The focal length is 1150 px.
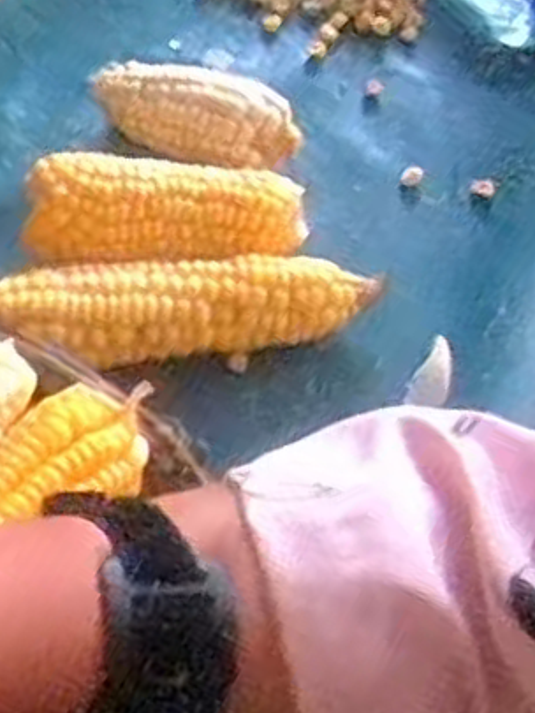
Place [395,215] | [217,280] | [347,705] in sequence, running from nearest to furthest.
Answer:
[347,705]
[217,280]
[395,215]

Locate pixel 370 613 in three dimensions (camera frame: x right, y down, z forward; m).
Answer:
(0.027, 0.067, 0.321)

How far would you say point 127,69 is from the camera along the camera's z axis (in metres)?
0.533

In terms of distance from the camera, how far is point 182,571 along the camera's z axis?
31.2cm

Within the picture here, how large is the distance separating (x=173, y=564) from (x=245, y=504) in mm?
30

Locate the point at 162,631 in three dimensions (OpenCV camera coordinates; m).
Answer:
(-0.027, 0.070, 0.305)

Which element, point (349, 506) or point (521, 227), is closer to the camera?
point (349, 506)

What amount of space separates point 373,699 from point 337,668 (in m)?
0.015

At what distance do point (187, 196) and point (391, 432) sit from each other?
0.176 m

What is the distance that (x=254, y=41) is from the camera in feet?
1.946

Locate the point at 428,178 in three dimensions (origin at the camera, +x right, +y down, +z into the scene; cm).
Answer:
(7.6, -8.4, 54.5)

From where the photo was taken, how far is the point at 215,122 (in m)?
0.517

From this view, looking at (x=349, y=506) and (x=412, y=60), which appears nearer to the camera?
(x=349, y=506)

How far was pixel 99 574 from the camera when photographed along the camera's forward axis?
30.3 centimetres

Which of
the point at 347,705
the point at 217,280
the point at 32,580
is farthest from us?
the point at 217,280

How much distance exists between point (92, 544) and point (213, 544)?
0.035 metres

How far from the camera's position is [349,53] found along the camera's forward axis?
1.921ft

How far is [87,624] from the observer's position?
0.971 ft

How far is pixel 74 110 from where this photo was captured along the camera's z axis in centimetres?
56.4

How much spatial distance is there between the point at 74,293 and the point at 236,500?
156 mm

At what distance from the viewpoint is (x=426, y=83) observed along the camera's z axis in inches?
22.80

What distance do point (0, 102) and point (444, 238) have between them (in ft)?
0.756
